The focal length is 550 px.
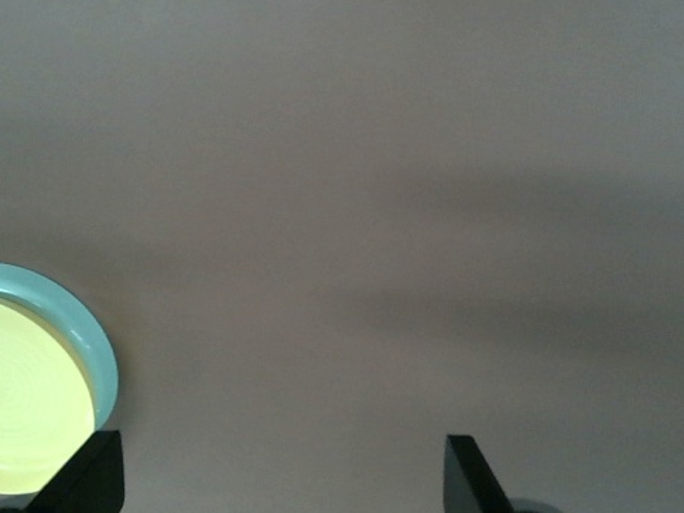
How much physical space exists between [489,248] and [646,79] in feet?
0.48

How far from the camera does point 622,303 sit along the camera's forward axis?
0.40 meters

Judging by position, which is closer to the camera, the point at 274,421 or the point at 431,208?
the point at 431,208

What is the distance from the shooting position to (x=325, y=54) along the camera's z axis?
356mm

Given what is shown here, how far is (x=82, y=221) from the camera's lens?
15.93 inches

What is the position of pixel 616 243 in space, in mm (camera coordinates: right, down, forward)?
(193, -9, 388)

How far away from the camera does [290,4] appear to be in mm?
347

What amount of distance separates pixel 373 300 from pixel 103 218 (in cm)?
21.1

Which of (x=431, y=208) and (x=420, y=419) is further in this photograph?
(x=420, y=419)

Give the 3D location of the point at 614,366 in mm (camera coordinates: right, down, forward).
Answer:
(206, 84, 420)

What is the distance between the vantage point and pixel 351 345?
42.6cm

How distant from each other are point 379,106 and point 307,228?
0.10 m

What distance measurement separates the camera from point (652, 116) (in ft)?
1.18

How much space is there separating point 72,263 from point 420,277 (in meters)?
0.27

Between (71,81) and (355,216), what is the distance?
219 mm

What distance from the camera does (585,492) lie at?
46.1 centimetres

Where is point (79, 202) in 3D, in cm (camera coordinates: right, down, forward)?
(-19.5, -4.0, 40.0)

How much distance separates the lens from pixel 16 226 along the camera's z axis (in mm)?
410

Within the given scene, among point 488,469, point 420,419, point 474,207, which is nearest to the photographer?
point 488,469

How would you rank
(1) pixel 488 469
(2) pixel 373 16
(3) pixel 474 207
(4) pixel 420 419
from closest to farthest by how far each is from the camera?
(1) pixel 488 469 → (2) pixel 373 16 → (3) pixel 474 207 → (4) pixel 420 419

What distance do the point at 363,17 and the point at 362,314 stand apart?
0.684ft

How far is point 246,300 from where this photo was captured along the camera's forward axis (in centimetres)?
41.8
